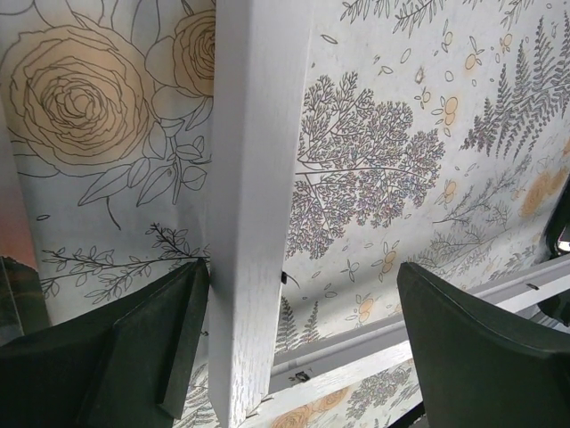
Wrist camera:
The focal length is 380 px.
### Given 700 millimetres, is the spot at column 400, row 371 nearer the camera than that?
Yes.

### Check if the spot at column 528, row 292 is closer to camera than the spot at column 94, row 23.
No.

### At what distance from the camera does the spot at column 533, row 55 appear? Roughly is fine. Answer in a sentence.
I'd estimate 232 millimetres.

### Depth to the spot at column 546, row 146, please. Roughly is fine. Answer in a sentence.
I'd say 304 millimetres.

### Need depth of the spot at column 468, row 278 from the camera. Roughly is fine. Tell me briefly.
331 millimetres from the camera.

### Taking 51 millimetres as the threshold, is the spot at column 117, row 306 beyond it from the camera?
Yes.

